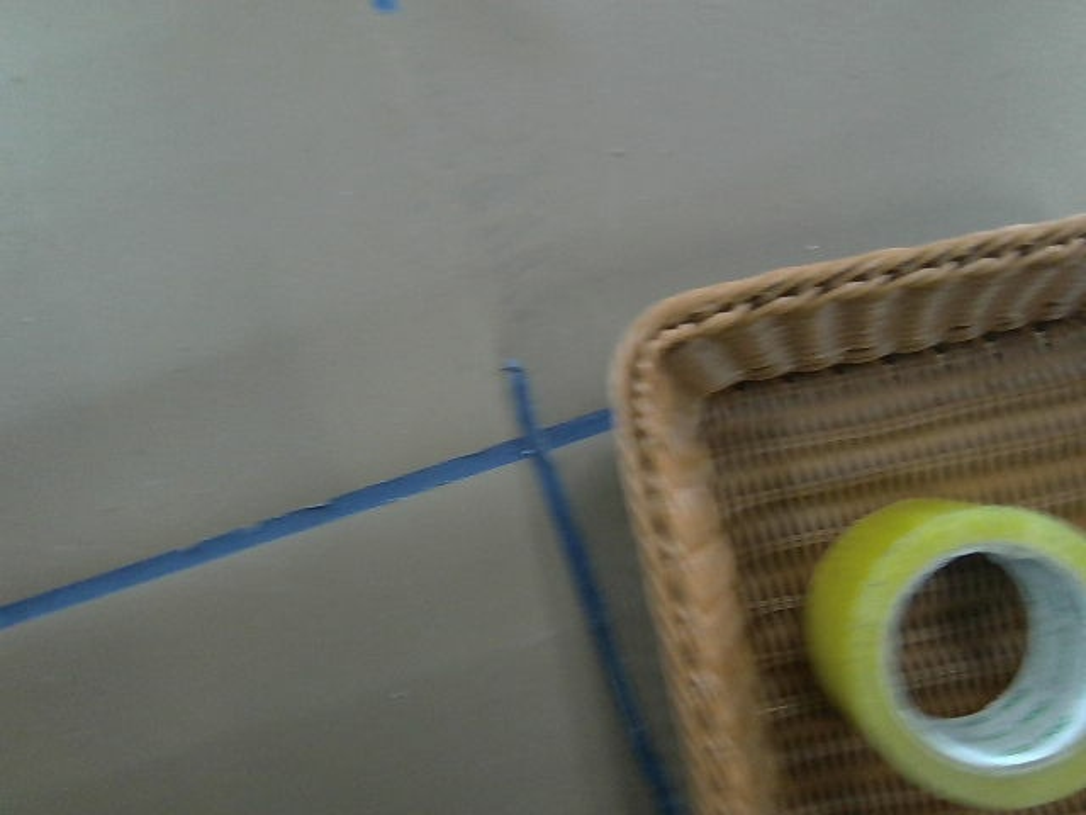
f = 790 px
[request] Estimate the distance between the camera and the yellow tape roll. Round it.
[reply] roughly 29 centimetres
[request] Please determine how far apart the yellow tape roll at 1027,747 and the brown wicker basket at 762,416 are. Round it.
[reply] roughly 16 centimetres
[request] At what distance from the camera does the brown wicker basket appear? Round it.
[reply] roughly 34 centimetres
